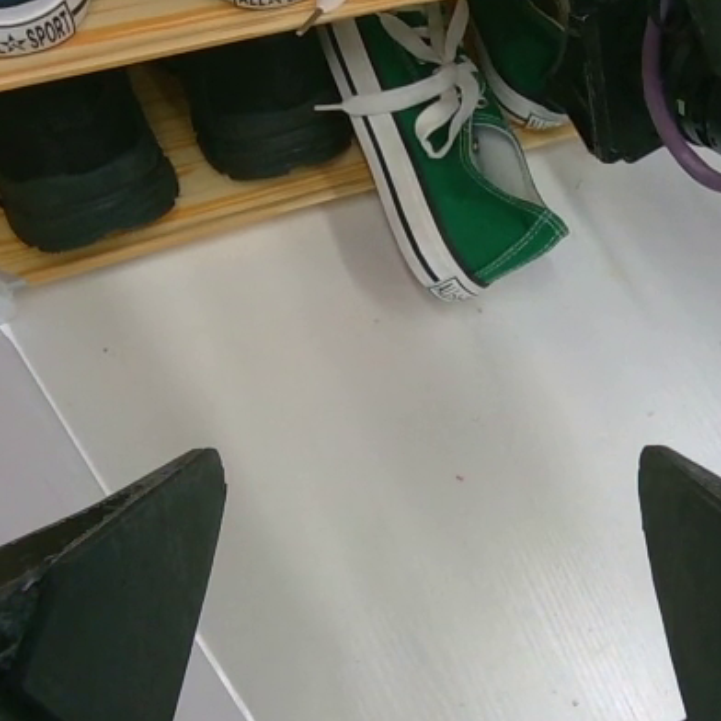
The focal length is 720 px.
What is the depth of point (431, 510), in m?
0.38
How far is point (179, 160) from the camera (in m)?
0.42
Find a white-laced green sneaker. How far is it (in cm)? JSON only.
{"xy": [464, 186], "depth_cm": 36.9}
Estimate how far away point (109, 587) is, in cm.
10.1
